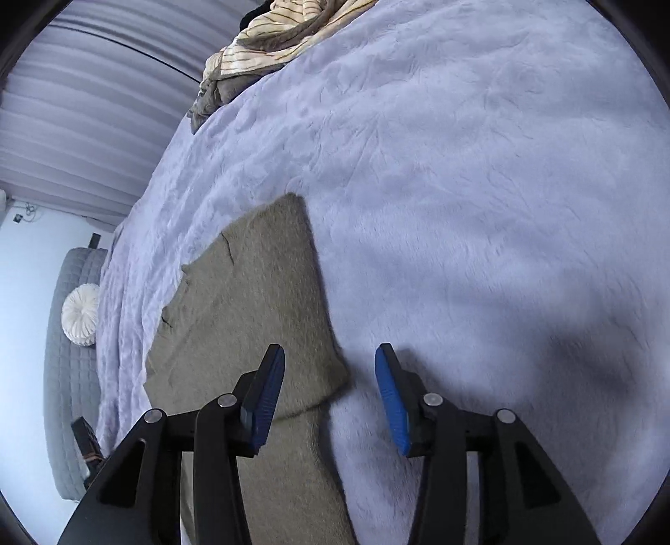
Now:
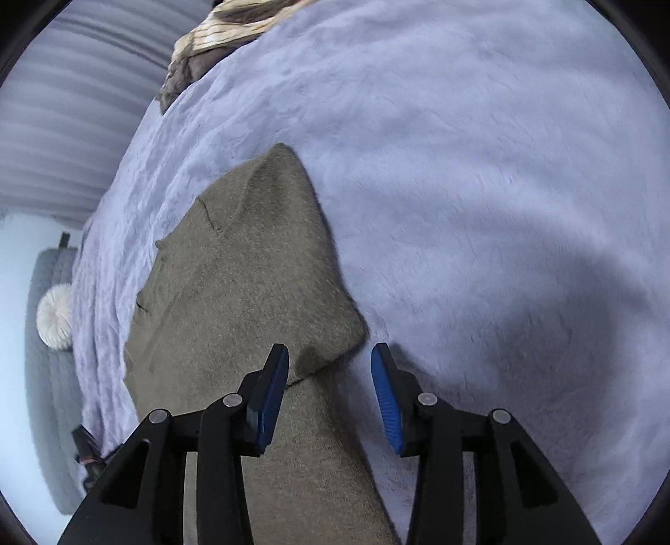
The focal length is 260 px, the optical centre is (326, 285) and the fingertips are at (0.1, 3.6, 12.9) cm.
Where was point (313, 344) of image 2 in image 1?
[305, 381]
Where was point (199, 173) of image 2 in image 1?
[222, 208]
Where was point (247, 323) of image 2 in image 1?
[252, 358]
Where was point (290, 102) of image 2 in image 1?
[303, 148]
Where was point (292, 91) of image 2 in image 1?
[306, 136]
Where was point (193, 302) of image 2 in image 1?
[209, 331]
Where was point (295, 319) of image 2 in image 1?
[291, 360]
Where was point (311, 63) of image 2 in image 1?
[325, 106]
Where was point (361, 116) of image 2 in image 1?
[366, 171]
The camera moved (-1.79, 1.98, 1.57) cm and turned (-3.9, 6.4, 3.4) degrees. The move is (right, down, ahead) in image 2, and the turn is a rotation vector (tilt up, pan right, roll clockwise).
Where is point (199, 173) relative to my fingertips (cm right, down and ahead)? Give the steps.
In image 1: (222, 208)
Lens distortion: too large to triangulate
Estimated depth: about 22.6 cm
Right of the camera: about -13.0 cm
Down from the camera: about -11.5 cm
From the fingertips = (right, down, depth) - fingertips = (-13.0, -11.5, 22.6) - (0.1, 3.6, 12.9) = (-13.1, -15.1, 9.7) cm
Would the fingertips close on that exact spot? no
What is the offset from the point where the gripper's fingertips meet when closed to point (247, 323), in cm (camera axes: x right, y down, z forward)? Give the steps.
In image 1: (252, 358)
Lens distortion: too large to triangulate
Estimated depth: about 16.9 cm
Right of the camera: about -5.3 cm
Down from the camera: about 2.6 cm
From the fingertips = (right, down, depth) - fingertips = (-5.3, 2.6, 16.9) - (0.1, 3.6, 12.9) = (-5.4, -1.0, 4.0) cm
Would the fingertips close on that exact spot? no
